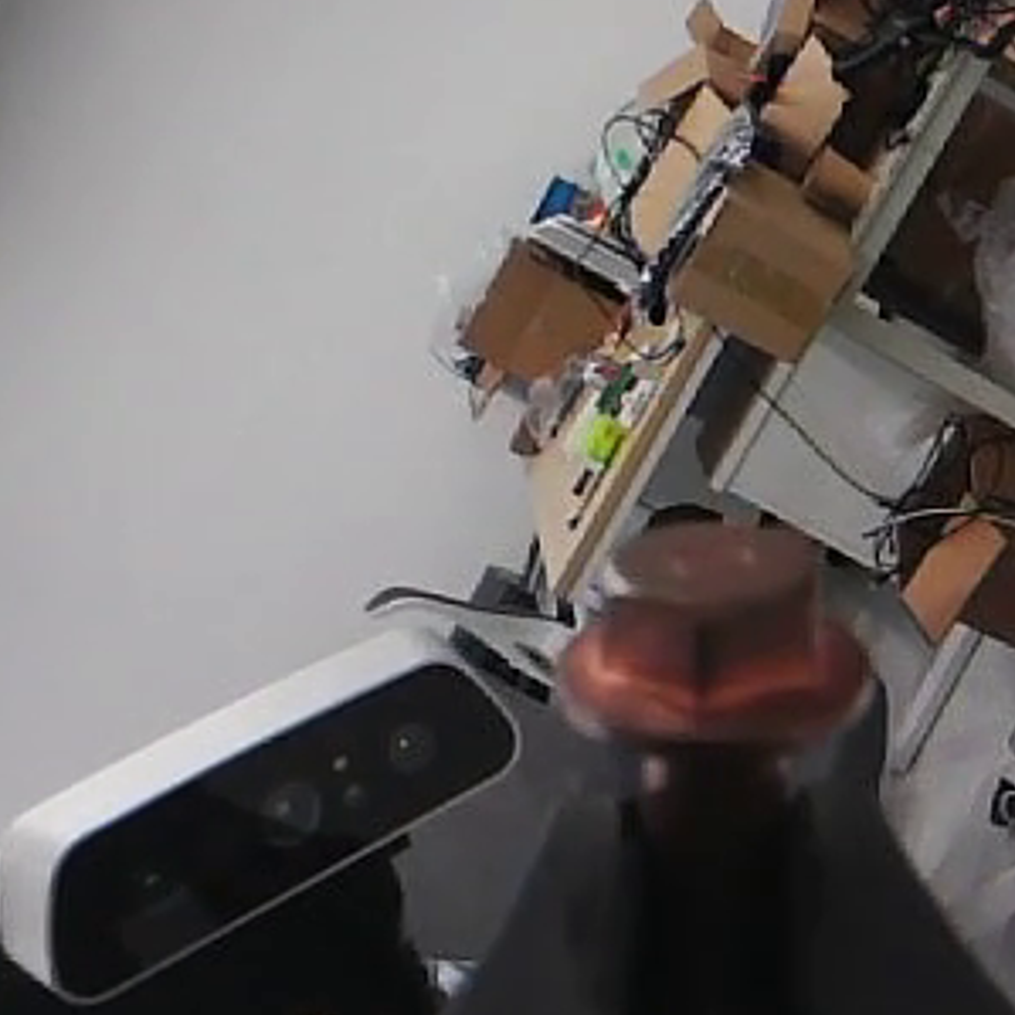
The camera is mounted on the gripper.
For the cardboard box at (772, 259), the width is nineteen centimetres.
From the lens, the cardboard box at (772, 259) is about two hundred eighteen centimetres away.
